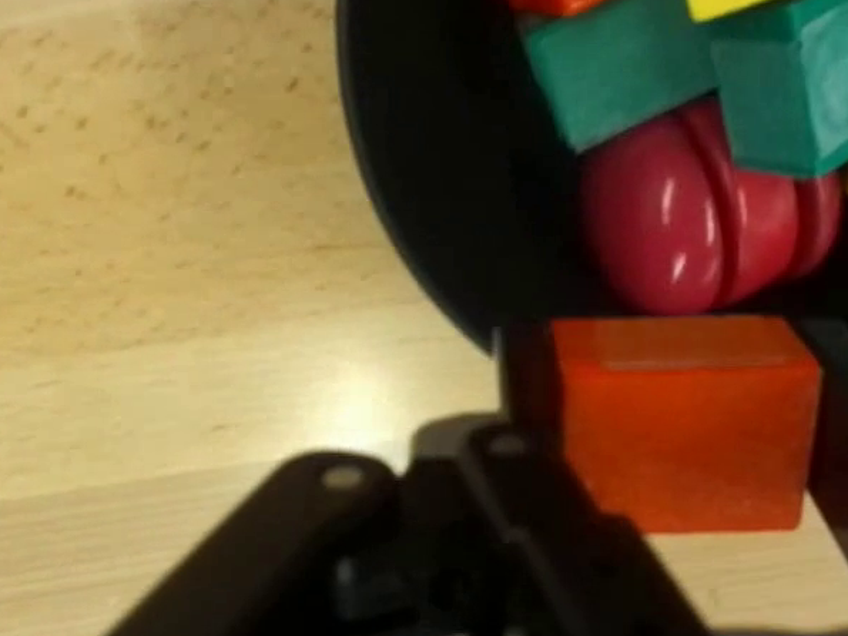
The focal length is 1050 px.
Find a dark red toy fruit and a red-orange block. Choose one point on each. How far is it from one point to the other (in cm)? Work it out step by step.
Dark red toy fruit: pixel (664, 216), depth ~ 22.8 cm
Red-orange block: pixel (693, 458), depth ~ 15.0 cm
Offset in the image plane ~ 4.6 cm
Depth offset = 22.8 - 15.0 = 7.8 cm
Straight-line distance = sqrt(offset in the image plane**2 + depth offset**2) = sqrt(4.6**2 + 7.8**2) = 9.1 cm
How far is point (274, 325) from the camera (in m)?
0.29
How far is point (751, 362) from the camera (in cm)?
14.7
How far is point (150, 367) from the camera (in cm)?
29.0
